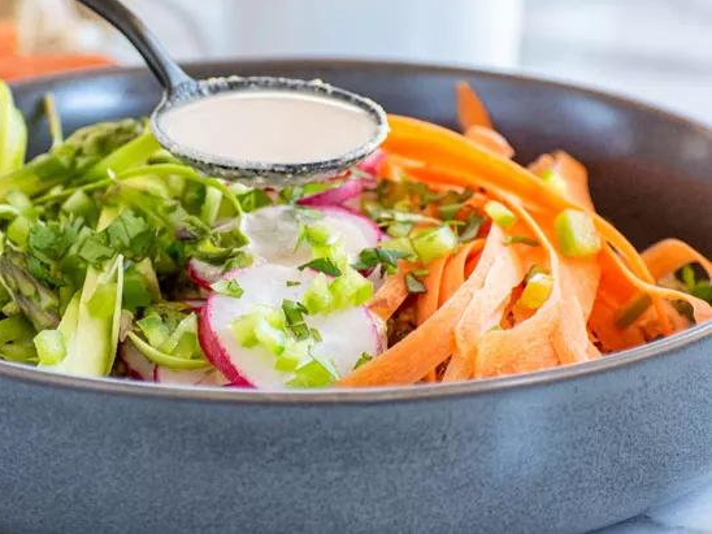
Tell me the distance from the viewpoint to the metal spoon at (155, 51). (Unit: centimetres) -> About 46.1 centimetres from the camera.
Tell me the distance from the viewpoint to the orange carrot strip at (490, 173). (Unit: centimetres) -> About 44.8 centimetres from the camera.
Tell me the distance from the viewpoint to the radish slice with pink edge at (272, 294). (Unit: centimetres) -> About 40.0 centimetres from the camera.
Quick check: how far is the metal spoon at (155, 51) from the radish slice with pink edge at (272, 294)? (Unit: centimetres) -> Just about 8.0 centimetres.
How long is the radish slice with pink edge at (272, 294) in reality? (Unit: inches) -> Around 1.3 inches, longest side.
